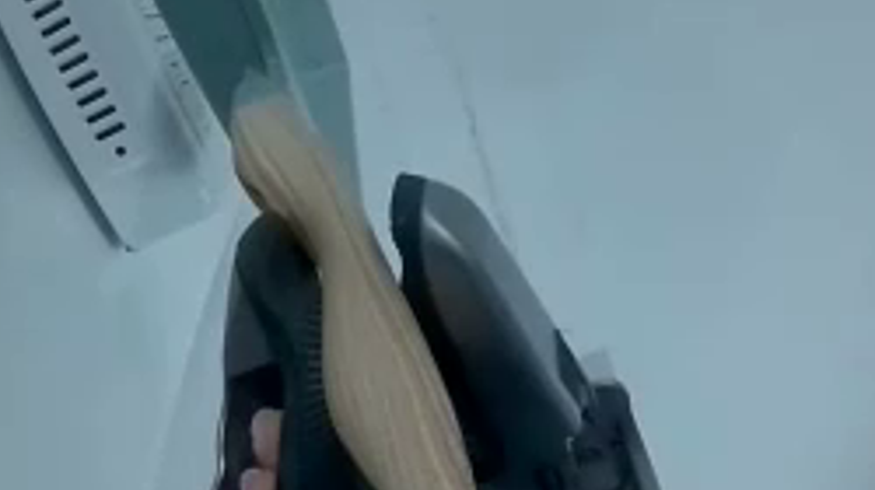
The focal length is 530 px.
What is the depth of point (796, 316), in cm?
99.9
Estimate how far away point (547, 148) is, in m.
0.714
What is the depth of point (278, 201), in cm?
12.1
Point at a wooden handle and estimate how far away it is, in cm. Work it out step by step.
Pixel: (383, 379)
Opposite edges: (337, 426), (443, 391)
Apparent size = sqrt((443 - 337)**2 + (426 - 391)**2) = 112 px
Actual size ~ 2.3 cm
Depth = focal length * actual size / apparent size = 530 * 2.3 / 112 = 10.9 cm
